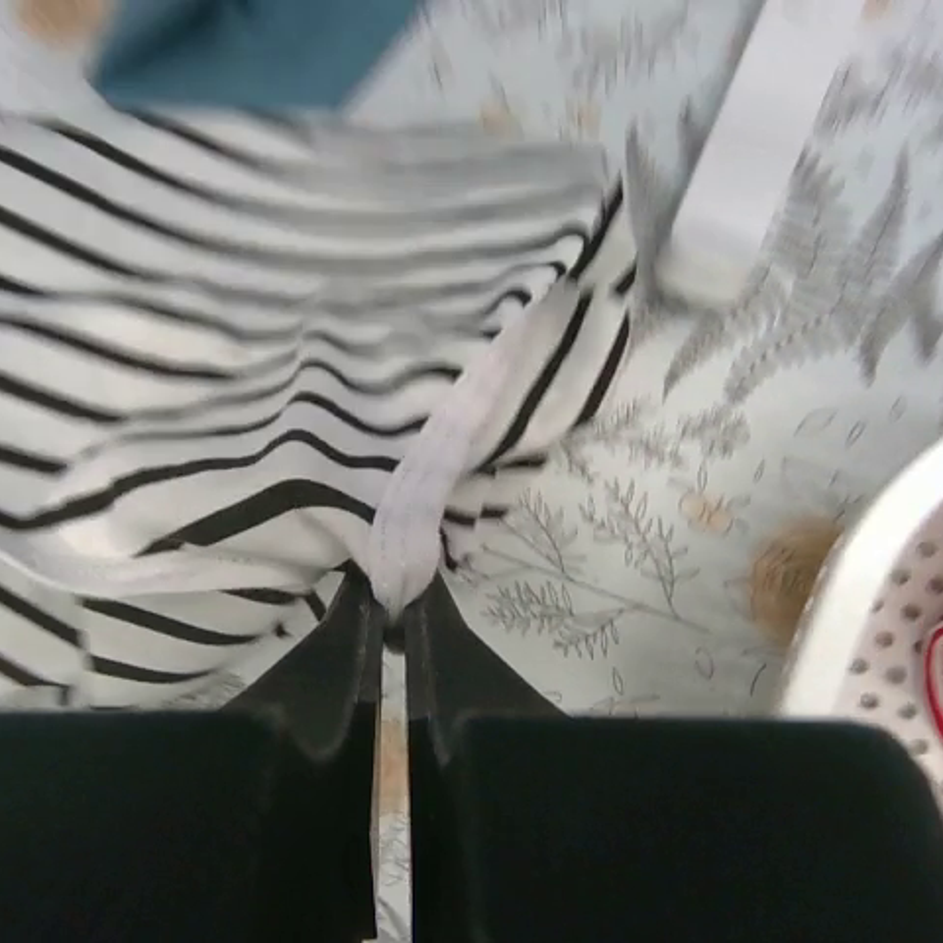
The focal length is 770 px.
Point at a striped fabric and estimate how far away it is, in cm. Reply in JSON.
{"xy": [240, 303], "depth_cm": 27.6}
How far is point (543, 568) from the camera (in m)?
0.286
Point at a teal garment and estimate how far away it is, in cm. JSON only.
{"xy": [250, 54], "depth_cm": 29.3}
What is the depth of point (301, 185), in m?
0.279
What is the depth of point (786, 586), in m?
0.271
